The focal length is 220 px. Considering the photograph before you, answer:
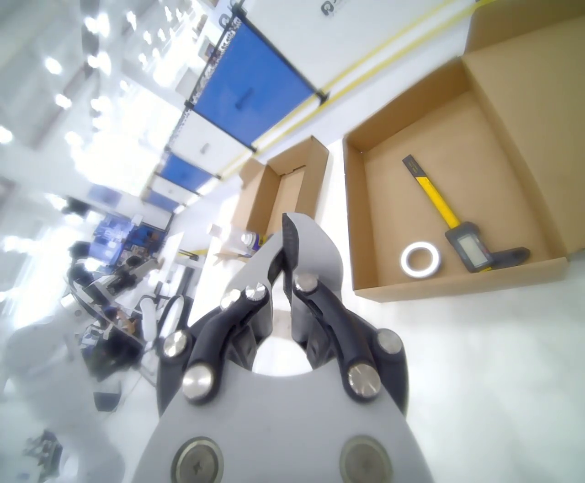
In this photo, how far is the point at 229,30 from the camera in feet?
6.627

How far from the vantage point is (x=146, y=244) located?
4.846 m

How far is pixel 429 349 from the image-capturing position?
0.269 m

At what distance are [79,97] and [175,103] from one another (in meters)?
1.710

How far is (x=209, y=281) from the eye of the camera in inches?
35.90

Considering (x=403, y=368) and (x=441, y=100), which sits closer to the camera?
(x=403, y=368)

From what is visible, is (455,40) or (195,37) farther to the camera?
(195,37)

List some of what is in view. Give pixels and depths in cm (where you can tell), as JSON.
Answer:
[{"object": "caliper", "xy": [439, 201], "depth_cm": 31.0}, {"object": "white ring", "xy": [420, 247]}]

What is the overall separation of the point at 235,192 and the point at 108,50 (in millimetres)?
2462

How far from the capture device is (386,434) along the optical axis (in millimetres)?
48

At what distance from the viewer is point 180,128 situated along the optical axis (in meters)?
3.444

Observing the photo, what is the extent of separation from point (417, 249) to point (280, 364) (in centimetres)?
34.7

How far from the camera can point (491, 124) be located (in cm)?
29.4

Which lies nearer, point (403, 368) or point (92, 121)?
point (403, 368)

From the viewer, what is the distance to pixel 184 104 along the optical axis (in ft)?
9.881

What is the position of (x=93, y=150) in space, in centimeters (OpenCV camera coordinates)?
(-358.4, -152.9, 386.6)

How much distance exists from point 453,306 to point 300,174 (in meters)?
0.490

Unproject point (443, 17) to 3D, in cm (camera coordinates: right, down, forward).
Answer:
(115.9, -160.6, 147.1)
